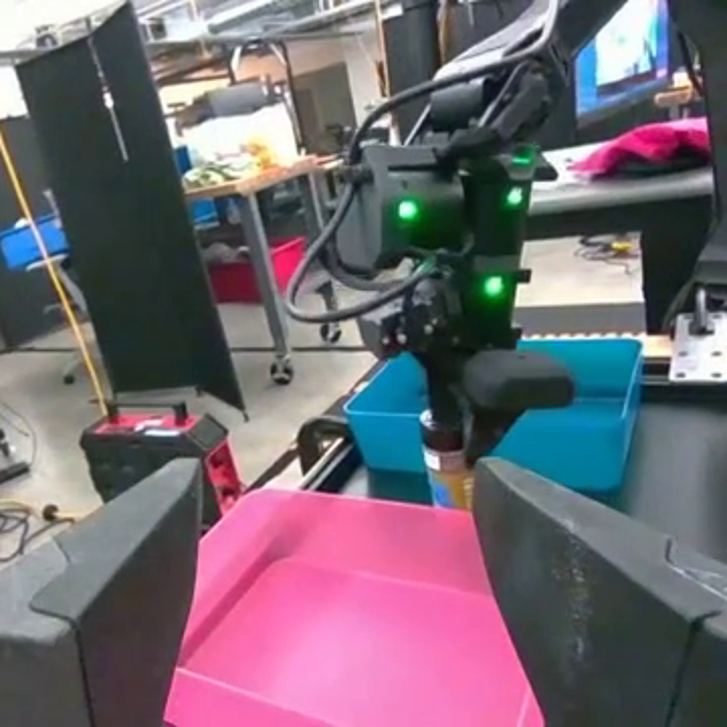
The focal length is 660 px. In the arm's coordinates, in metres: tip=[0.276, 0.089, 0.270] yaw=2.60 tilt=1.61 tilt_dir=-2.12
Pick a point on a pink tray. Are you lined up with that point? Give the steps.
Pink tray: at (348, 635)
Going straight down, the gripper lands: below the image
Offset right in the image ≈ -0.018 m
Offset up in the image ≈ 0.278 m
Image right, in the arm's axes = (cos(yaw), sin(yaw)) = (cos(2.60), sin(2.60)) = (-0.857, 0.516)
Image up, in the arm's axes = (-sin(yaw), cos(yaw)) = (-0.516, -0.857)
Move = offset right · image right + offset up · image up = -0.018 · (-0.857, 0.516) + 0.278 · (-0.516, -0.857) = (-0.128, -0.248) m
Goal = tip + move = (0.276, 0.089) + (-0.128, -0.248) = (0.148, -0.159) m
Distance to move = √((-0.128)² + (-0.248)²) = 0.279 m
Lined up (within 0.02 m)? 0.279 ≥ 0.02, so no
